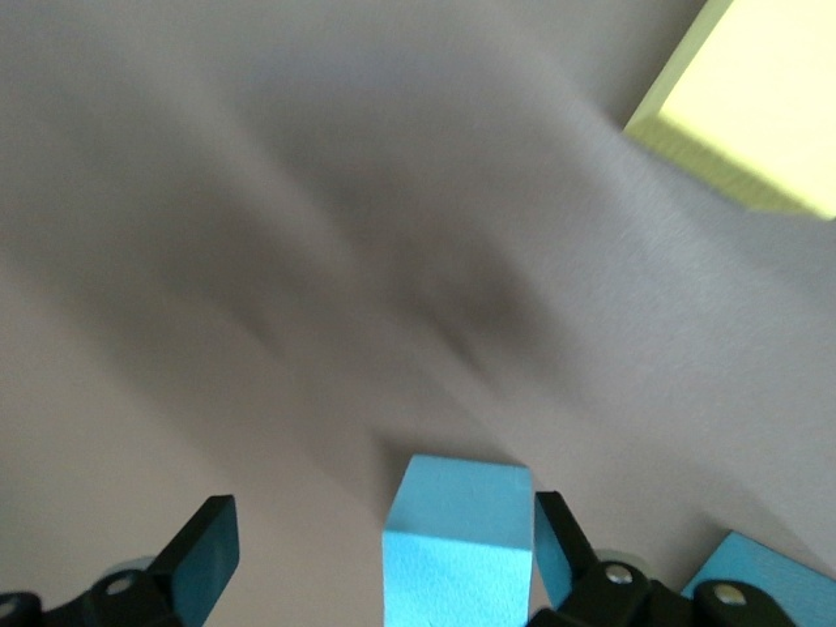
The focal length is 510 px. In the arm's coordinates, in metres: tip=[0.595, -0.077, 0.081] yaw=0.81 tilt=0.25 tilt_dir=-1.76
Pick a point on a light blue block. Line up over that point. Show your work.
Light blue block: at (802, 591)
Going straight down, the gripper lands at: (433, 397)
Error right in the picture: about 0.157 m
Error up in the picture: about -0.063 m
Picture right, in the arm's axes = (cos(yaw), sin(yaw)) = (cos(0.81), sin(0.81)) = (0.689, 0.724)
Picture up, in the arm's axes = (-sin(yaw), cos(yaw)) = (-0.724, 0.689)
Move = error right * picture right + error up * picture up = 0.157 * (0.689, 0.724) + (-0.063) * (-0.724, 0.689) = (0.154, 0.070) m
Target = tip + move = (0.595, -0.077) + (0.154, 0.070) = (0.749, -0.007) m
Length of the move = sqrt(0.154^2 + 0.070^2) = 0.169 m
Lined up already (within 0.02 m)? 0.169 >= 0.02, so no
